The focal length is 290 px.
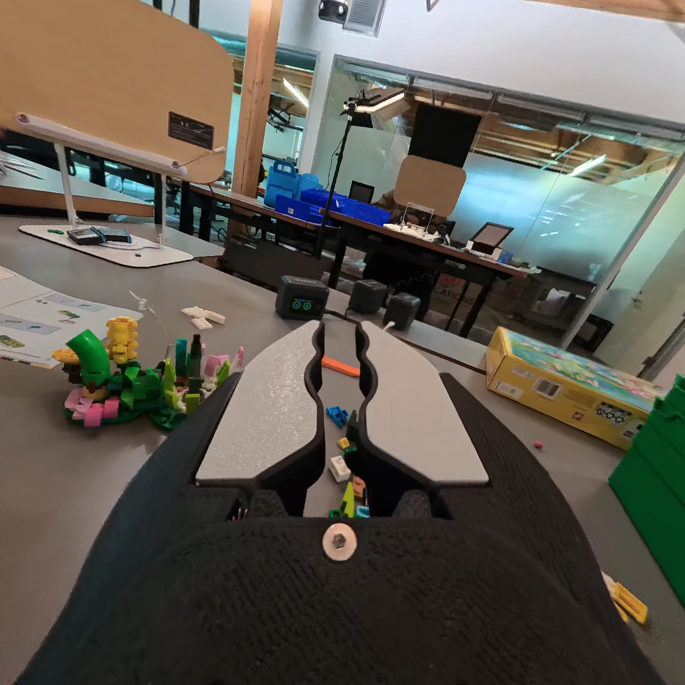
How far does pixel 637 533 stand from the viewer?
10.01 inches

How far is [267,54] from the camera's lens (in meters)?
2.372

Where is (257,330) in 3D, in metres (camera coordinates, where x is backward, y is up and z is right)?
(-0.397, 0.016, -0.118)

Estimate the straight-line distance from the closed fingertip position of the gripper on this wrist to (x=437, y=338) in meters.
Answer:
0.489

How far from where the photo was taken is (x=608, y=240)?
3.168 meters

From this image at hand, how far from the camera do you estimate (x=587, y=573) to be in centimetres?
4.9

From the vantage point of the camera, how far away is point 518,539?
5.4 centimetres

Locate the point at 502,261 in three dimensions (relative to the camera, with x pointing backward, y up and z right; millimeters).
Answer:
(-1782, 501, 992)

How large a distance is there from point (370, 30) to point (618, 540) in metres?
4.547

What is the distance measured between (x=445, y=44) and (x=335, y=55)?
1186 millimetres

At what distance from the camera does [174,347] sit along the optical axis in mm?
307

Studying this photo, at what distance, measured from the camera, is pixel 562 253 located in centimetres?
334.1

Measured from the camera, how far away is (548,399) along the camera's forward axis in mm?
404

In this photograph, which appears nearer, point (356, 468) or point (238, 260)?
point (356, 468)

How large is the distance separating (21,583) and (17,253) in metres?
0.475

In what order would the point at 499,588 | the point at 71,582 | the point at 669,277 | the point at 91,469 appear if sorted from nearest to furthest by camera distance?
the point at 499,588 → the point at 71,582 → the point at 91,469 → the point at 669,277

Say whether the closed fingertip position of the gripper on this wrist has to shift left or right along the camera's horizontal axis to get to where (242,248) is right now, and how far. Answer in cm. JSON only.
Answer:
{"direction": "left", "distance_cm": 24.1}

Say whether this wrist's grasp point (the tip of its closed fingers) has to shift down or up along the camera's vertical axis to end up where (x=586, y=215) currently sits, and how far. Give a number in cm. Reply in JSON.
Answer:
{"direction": "up", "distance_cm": 139.3}

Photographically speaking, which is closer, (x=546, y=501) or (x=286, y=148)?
(x=546, y=501)

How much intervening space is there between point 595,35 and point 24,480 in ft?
14.809

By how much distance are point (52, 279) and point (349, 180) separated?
3.898m

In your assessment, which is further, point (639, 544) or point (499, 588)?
point (639, 544)

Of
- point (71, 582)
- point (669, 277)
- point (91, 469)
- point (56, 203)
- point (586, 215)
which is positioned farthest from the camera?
point (669, 277)

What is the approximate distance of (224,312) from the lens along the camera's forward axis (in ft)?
1.375

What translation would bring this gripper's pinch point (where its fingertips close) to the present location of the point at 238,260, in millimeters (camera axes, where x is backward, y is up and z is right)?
(-542, 188, -247)

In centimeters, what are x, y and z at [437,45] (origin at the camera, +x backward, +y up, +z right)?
(-297.6, 307.9, 98.8)

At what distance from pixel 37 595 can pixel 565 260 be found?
4.356 metres
